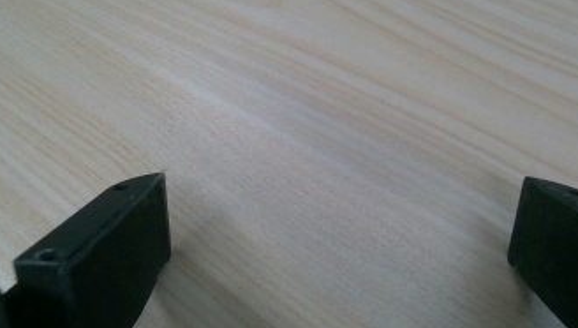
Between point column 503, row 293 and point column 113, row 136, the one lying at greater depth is point column 113, row 136.
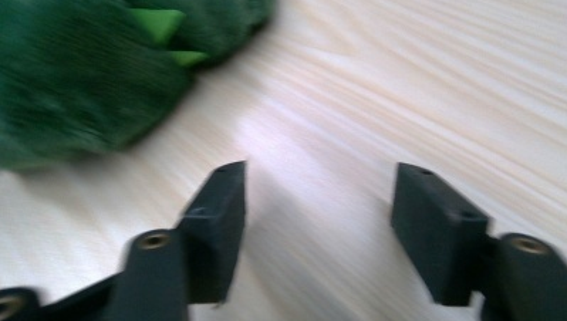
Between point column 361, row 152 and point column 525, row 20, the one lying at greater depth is point column 525, row 20.
